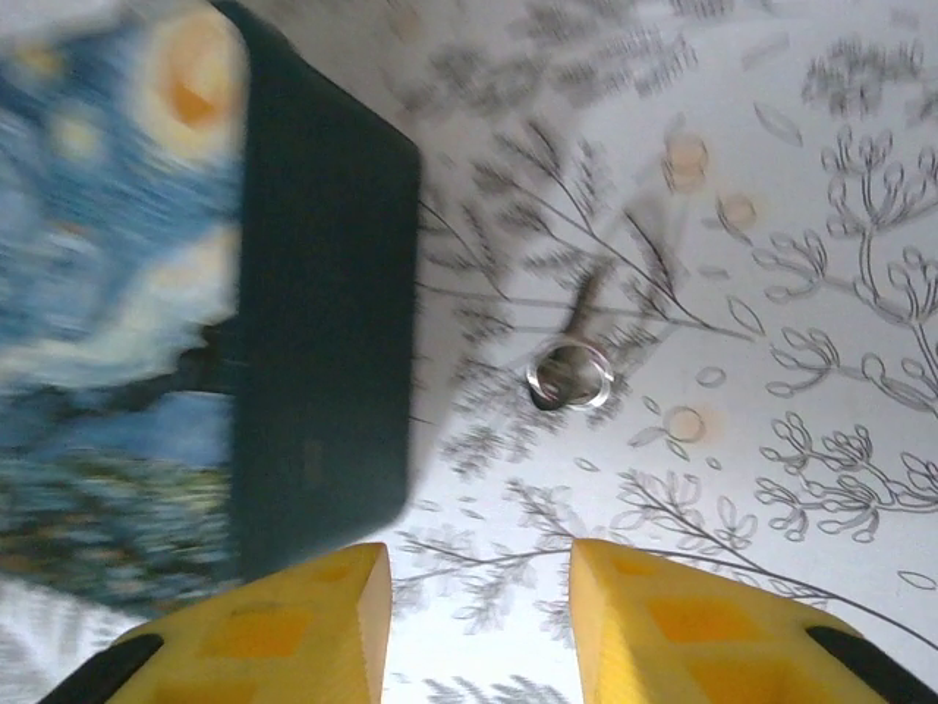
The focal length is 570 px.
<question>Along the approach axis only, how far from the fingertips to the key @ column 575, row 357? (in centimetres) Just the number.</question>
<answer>7.3</answer>
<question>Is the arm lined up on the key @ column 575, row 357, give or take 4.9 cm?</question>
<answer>Yes.</answer>
